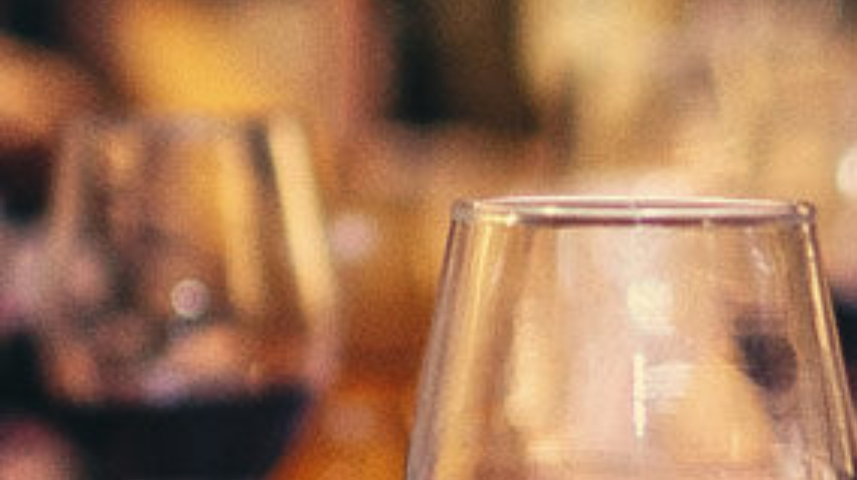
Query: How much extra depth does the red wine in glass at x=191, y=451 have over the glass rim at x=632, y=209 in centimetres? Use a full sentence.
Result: Compared with the glass rim at x=632, y=209, the red wine in glass at x=191, y=451 is farther from the lens by 20 cm.
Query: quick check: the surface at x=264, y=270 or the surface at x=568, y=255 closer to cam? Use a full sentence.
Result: Weighing the surface at x=264, y=270 against the surface at x=568, y=255 for camera distance, the nearer is the surface at x=568, y=255.
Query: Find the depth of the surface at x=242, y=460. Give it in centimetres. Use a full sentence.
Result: The surface at x=242, y=460 sits 86 cm from the camera.
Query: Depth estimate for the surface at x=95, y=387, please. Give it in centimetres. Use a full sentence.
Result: The surface at x=95, y=387 lies at roughly 85 cm from the camera.
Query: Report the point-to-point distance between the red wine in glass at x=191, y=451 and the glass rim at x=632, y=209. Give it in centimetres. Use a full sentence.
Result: Between the red wine in glass at x=191, y=451 and the glass rim at x=632, y=209, the distance is 24 cm.
